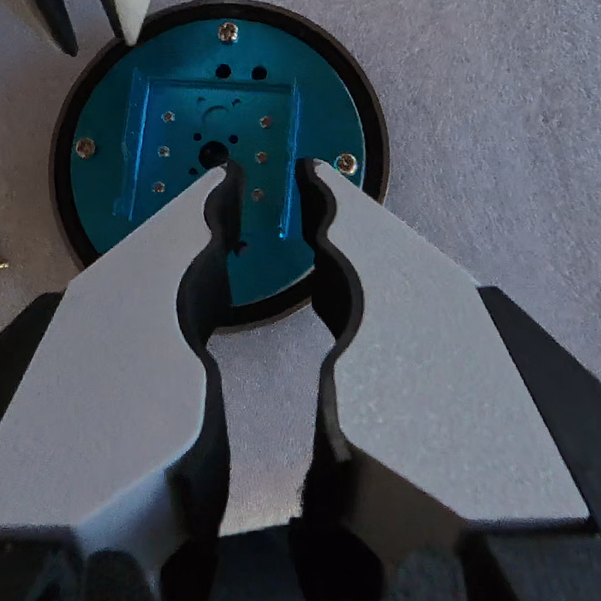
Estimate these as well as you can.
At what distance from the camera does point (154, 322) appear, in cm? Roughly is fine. 9 centimeters
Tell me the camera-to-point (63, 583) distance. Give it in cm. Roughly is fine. 6 centimeters
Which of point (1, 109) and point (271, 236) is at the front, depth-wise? Point (271, 236)
